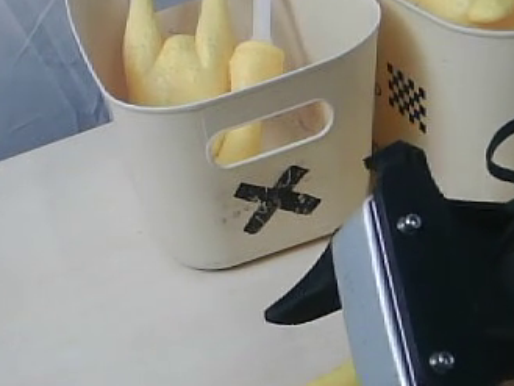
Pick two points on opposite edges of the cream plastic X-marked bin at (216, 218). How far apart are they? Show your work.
Actual size: about 16.2 cm
Edges: (111, 114), (371, 114)
Apparent size = 371 - 111 = 260 px
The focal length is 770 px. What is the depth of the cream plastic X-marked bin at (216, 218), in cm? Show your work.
Distance from the camera = focal length * actual size / apparent size = 770 * 16.2 / 260 = 48.0 cm
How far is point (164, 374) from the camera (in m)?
0.490
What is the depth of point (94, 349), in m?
0.518
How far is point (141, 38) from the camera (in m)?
0.587
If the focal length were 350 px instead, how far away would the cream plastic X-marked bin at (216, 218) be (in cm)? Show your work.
Distance from the camera = focal length * actual size / apparent size = 350 * 16.2 / 260 = 21.8 cm
